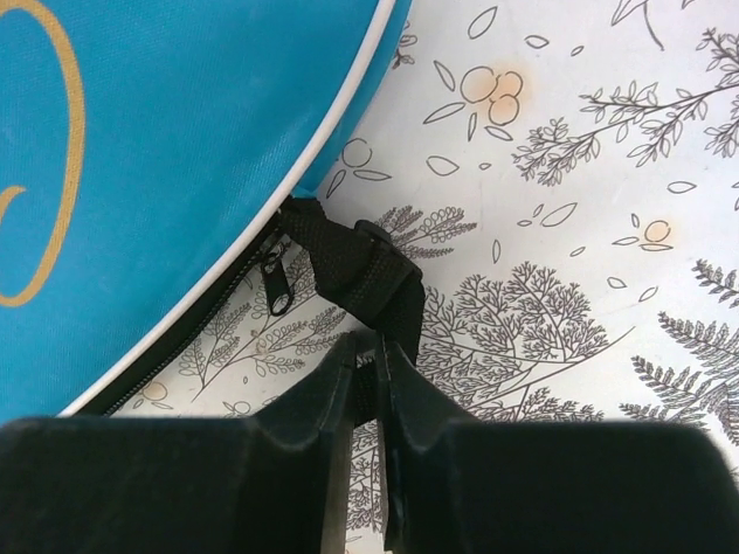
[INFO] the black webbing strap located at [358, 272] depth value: 12.7 centimeters.
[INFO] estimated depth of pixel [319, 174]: 12.0 centimeters.
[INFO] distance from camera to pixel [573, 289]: 14.6 centimeters.
